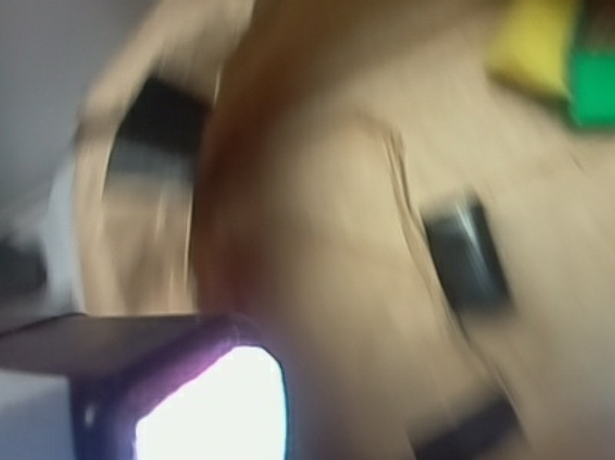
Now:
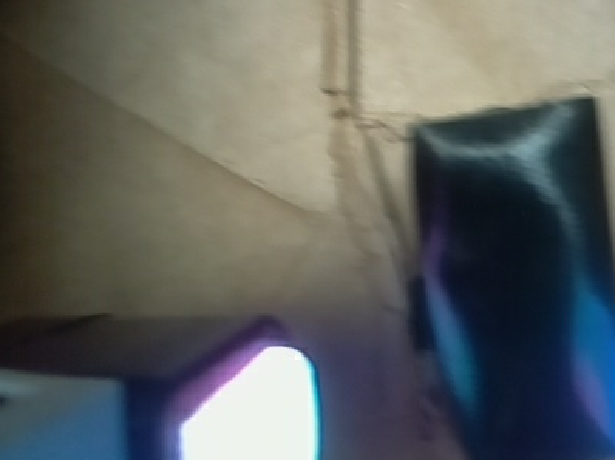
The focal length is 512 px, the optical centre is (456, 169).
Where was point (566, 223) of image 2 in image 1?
[477, 235]
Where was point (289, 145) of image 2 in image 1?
[389, 230]
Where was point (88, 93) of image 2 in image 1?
[304, 223]
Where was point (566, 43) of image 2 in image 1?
[498, 164]
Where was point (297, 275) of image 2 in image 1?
[400, 285]
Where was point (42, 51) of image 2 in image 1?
[281, 209]
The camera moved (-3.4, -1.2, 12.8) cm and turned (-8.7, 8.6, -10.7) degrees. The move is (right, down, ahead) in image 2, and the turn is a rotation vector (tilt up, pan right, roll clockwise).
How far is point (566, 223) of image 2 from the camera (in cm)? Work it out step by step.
Same point in image 1: (477, 235)
Lens distortion: small
With the camera's turn undone = (477, 235) rotated by (8.7, -8.6, 10.7) degrees = (395, 153)
Shift in x = 395 - 566 = -171 px
Pixels from centre = 395 - 456 = -61 px
Depth = (focal length · move right - pixels from centre · move ahead) / shift = (512 · (-3.4) - (-61) · 12.8) / (-171) = (-1740.8 - (-780.8)) / (-171) = -960 / (-171) = 5.6 cm
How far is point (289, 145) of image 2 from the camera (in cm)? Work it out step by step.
Same point in image 1: (389, 230)
Lens distortion: small
With the camera's turn undone = (389, 230) rotated by (8.7, -8.6, 10.7) degrees = (306, 132)
Shift in x = 306 - 289 = 17 px
Pixels from centre = 306 - 456 = -150 px
Depth = (focal length · move right - pixels from centre · move ahead) / shift = (512 · (-3.4) - (-150) · 12.8) / 17 = (-1740.8 - (-1920)) / 17 = 179.2 / 17 = 10.5 cm
